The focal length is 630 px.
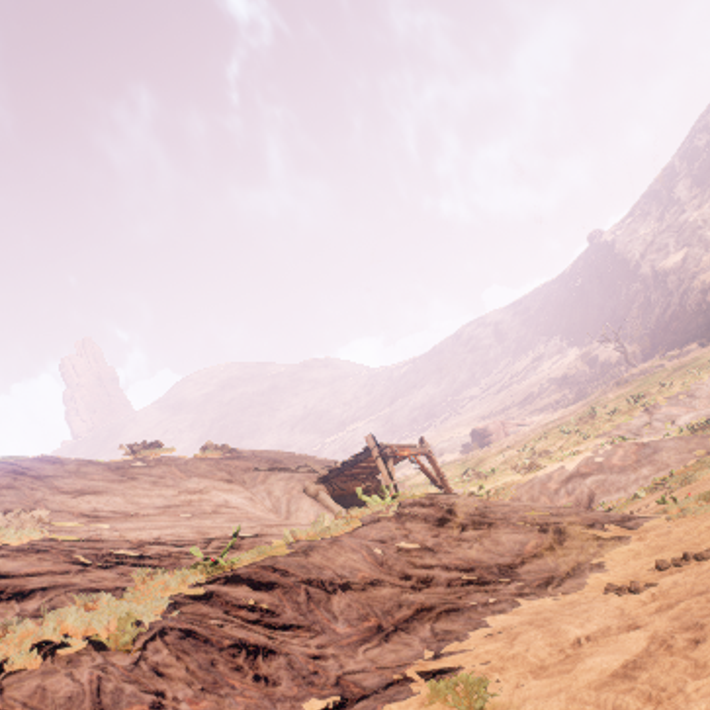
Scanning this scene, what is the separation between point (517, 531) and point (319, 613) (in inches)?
178

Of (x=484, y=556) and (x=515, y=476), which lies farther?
(x=515, y=476)

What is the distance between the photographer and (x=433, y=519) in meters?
10.2

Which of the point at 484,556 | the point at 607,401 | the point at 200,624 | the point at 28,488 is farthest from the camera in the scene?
the point at 607,401

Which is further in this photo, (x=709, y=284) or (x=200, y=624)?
(x=709, y=284)

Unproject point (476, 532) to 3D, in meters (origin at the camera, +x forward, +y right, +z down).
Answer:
(9.96, 2.01, 2.99)

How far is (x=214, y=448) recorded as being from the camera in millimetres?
24161

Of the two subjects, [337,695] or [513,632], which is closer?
[337,695]

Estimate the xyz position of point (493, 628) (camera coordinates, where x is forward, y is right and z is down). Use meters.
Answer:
(6.40, 1.52, 3.01)

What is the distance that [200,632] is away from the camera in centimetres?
564

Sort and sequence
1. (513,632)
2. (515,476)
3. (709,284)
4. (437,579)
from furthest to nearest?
1. (709,284)
2. (515,476)
3. (437,579)
4. (513,632)

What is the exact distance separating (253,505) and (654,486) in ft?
44.1

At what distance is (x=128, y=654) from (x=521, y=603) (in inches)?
182

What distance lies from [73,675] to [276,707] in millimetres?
1648

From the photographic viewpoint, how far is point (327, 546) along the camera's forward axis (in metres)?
8.35

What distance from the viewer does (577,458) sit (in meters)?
23.7

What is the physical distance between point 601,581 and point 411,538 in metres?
2.85

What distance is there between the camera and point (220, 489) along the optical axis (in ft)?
53.8

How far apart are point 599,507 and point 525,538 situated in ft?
41.3

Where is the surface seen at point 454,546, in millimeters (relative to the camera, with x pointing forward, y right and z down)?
(9282, 1548, 3006)

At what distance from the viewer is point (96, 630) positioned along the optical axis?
513cm

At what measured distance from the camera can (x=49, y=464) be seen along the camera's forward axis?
51.5 feet

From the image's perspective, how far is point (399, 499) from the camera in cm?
1145
